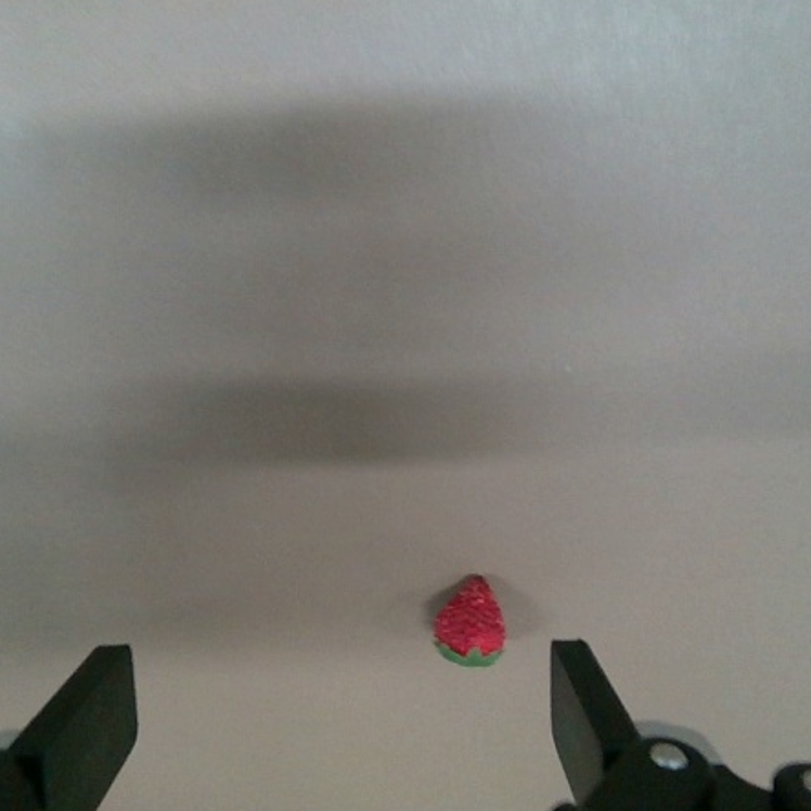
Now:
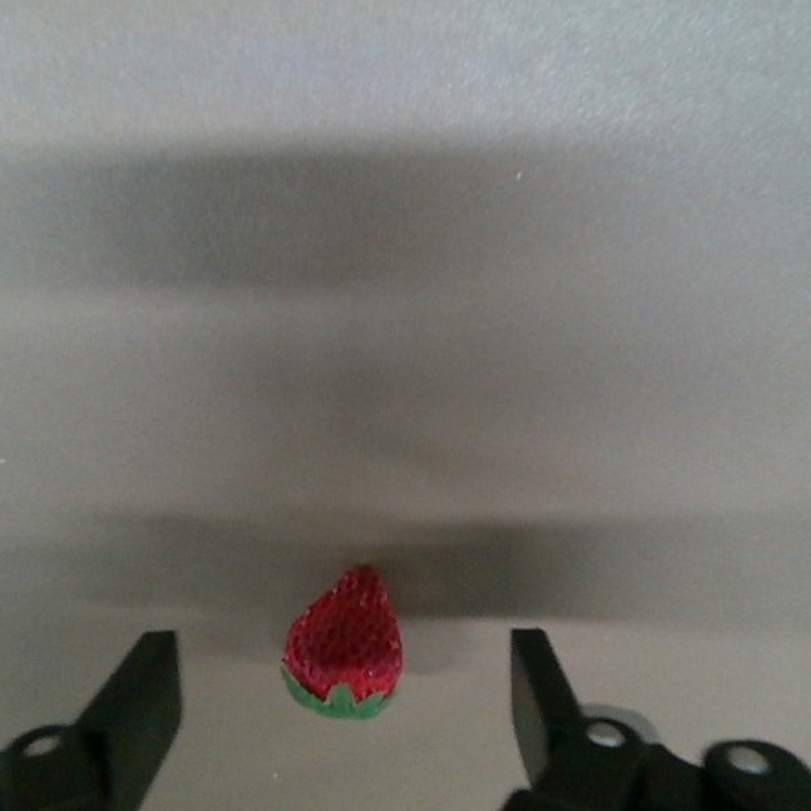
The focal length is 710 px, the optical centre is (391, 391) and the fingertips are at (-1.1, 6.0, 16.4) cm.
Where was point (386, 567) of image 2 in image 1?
[498, 563]
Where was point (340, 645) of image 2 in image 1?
[469, 626]
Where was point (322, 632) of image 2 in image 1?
[459, 619]
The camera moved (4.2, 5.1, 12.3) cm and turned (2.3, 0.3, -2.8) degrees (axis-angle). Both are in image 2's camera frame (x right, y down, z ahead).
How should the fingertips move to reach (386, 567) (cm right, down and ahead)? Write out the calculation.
In image 1: (498, 563)
Lens distortion: small
With the camera's turn undone = (498, 563) rotated by (-2.3, -0.3, 2.8) degrees = (486, 598)
Shift in x = 486 − 386 = 100 px
Pixels from centre = 486 − 391 = 95 px
Depth = (focal length × move right − pixels from centre × move ahead) ÷ shift = (710 × 4.2 − 95 × 12.3) ÷ 100 = (2982 − 1168.5) ÷ 100 = 1813.5 ÷ 100 = 18.1 cm
Right of the camera = (x − centre x) × depth ÷ focal length = (386 − 391) × 18.1 ÷ 710 = -0.1 cm
Down from the camera = (y − centre y) × depth ÷ focal length = (567 − 391) × 18.1 ÷ 710 = 4.5 cm
Offset = (right, down, depth) − fingertips = (-0.1, 4.5, 18.1) − (-1.1, 6.0, 16.4) = (1.0, -1.5, 1.7) cm
Is that point where the fingertips would close? no
